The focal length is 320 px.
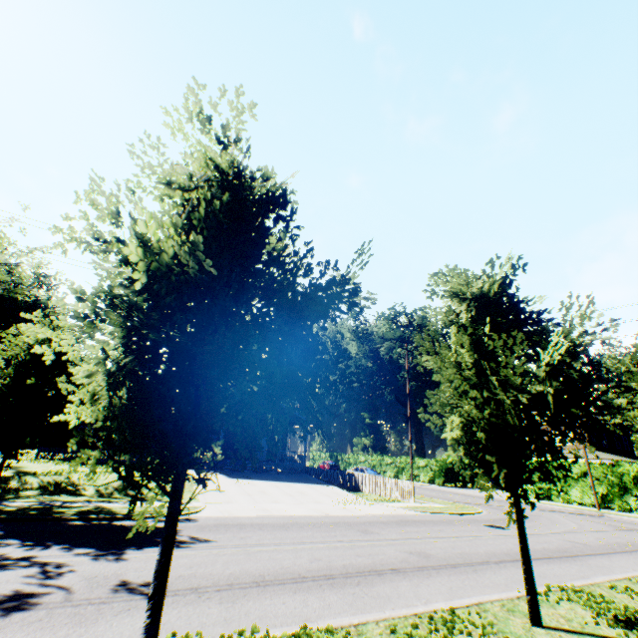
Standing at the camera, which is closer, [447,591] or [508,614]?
[508,614]

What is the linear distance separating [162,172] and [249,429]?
3.58 metres

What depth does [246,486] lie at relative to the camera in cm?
1977

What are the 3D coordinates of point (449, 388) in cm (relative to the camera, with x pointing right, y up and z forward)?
(288, -153, 706)

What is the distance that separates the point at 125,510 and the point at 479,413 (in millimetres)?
12823

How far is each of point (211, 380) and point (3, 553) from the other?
319 inches

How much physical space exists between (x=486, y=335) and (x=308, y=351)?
4395mm

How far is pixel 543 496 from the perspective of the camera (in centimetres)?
2884

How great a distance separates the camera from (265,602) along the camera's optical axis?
18.7ft

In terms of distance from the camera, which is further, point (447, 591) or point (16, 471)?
point (16, 471)

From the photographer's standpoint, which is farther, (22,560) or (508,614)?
(22,560)

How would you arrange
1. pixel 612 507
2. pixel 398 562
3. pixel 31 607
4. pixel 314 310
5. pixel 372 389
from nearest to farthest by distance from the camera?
pixel 314 310, pixel 31 607, pixel 398 562, pixel 612 507, pixel 372 389

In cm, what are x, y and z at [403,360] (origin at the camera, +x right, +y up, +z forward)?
(1721, -845, 6519)

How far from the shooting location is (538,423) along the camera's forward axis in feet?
21.0

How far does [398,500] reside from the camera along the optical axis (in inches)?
818

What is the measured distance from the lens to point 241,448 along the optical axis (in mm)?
4082

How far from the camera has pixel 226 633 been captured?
4.68 metres

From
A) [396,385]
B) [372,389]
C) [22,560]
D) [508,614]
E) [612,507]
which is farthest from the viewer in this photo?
[372,389]

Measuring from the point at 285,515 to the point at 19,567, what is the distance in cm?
902

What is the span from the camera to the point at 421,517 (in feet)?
50.1

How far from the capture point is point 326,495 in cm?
1972

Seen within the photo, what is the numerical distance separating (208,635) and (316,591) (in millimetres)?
2442

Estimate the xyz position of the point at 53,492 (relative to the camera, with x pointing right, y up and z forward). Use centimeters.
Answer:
(-1208, -791, 1450)
